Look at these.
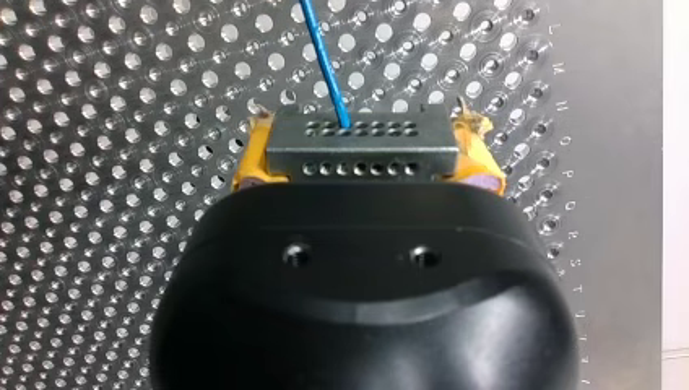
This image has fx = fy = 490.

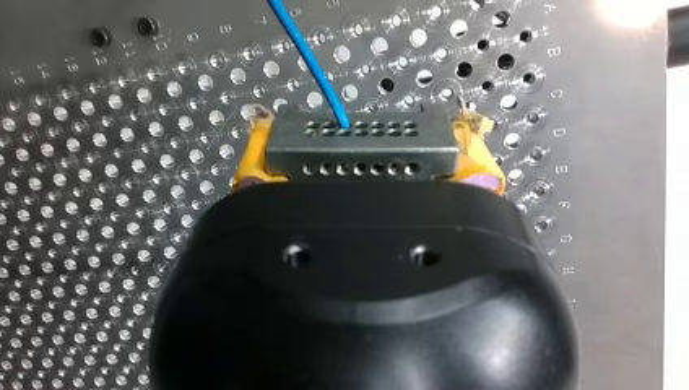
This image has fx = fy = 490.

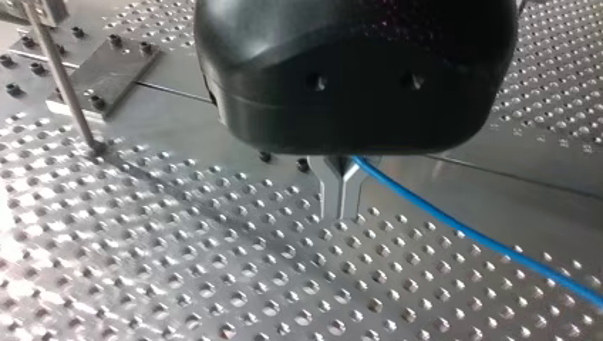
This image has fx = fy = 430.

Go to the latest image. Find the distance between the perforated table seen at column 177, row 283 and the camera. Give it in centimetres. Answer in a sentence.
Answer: Looking through the camera, the perforated table seen at column 177, row 283 is about 26.1 cm away.
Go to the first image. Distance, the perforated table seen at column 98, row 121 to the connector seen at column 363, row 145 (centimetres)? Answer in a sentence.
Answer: The Euclidean distance from the perforated table seen at column 98, row 121 to the connector seen at column 363, row 145 measures 24.0 cm.
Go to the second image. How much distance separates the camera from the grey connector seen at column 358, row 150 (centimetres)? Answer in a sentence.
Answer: From where the picture was taken, the grey connector seen at column 358, row 150 is about 11.8 cm away.
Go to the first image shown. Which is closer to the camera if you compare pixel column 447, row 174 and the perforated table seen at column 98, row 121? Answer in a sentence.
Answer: Between pixel column 447, row 174 and the perforated table seen at column 98, row 121, the one closer to the camera is pixel column 447, row 174.
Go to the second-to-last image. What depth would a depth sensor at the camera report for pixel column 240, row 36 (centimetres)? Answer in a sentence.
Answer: Along the camera's viewing axis, pixel column 240, row 36 is 26.5 cm out.
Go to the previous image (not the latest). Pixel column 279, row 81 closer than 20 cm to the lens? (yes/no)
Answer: No.
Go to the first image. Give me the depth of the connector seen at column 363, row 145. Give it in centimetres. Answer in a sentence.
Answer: The connector seen at column 363, row 145 sits 11.6 cm from the camera.
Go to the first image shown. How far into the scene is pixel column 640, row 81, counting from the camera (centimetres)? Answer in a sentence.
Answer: Along the camera's viewing axis, pixel column 640, row 81 is 25.4 cm out.
